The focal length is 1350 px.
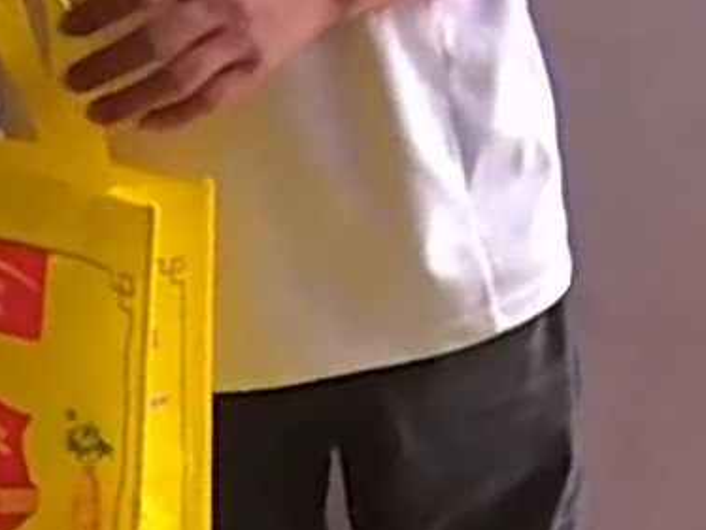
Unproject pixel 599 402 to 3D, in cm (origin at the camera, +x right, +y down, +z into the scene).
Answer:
(27.8, 15.6, 153.1)

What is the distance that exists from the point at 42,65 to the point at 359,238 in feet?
0.855

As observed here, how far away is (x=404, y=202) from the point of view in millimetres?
903

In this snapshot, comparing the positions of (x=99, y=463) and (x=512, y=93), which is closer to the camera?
(x=99, y=463)

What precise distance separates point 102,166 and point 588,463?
965mm

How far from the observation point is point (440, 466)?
101.3 centimetres

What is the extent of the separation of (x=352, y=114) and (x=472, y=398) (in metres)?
0.228

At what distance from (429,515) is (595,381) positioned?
1.653ft

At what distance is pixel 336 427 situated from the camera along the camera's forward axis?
100.7 cm

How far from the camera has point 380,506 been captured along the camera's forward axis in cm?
105.5

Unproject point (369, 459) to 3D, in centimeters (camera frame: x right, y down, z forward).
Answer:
(1.2, 14.8, 102.5)

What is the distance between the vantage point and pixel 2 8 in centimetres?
72.2

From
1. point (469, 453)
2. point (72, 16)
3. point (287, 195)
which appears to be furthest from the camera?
point (469, 453)

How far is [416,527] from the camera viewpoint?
1060mm

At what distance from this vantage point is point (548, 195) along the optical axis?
0.993 metres

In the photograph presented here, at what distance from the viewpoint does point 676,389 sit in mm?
1467

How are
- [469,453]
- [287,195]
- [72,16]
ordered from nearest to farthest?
1. [72,16]
2. [287,195]
3. [469,453]

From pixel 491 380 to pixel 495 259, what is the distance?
8.6 cm

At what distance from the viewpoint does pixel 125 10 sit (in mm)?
708

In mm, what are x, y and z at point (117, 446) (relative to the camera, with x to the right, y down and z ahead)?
(-131, 101, 748)

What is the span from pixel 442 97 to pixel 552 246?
0.501ft

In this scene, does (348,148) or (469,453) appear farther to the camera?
(469,453)
